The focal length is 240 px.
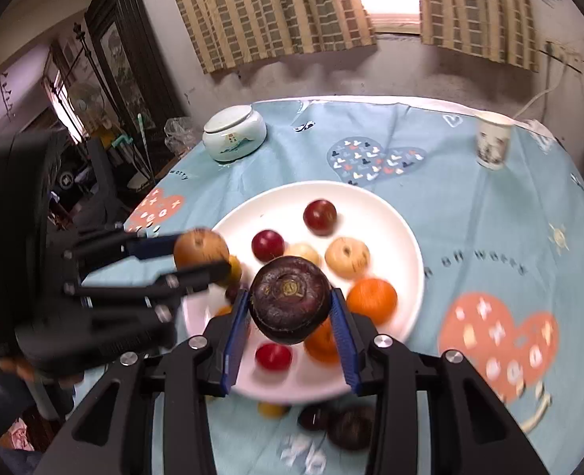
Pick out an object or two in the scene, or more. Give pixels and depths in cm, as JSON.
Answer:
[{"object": "dark purple fruit", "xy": [290, 298], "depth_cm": 10.8}, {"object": "plate", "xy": [406, 245], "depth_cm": 22.3}, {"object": "counter", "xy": [473, 213], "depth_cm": 24.9}]

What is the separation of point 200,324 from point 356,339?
0.693ft

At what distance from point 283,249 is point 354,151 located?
0.769ft

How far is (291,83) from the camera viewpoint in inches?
39.60

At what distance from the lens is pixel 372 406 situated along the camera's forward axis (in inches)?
6.42

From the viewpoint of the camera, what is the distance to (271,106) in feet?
2.028

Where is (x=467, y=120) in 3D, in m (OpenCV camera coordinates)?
(0.362, -0.239, 0.362)

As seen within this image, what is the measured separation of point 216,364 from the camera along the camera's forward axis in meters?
0.067

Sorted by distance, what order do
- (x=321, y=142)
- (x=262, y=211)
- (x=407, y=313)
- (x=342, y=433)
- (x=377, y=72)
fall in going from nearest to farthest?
(x=342, y=433)
(x=407, y=313)
(x=262, y=211)
(x=321, y=142)
(x=377, y=72)

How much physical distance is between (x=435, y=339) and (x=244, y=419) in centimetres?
19.3

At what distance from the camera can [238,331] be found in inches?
3.47

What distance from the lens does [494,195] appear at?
0.252m

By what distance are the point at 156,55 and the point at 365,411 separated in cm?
179.5

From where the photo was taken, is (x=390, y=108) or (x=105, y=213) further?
(x=105, y=213)

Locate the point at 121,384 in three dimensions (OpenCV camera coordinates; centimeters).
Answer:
(-4.9, 4.3, 4.8)

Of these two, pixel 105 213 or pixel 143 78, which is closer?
pixel 143 78

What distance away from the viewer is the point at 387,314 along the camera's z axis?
182 mm

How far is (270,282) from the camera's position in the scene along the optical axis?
0.112m
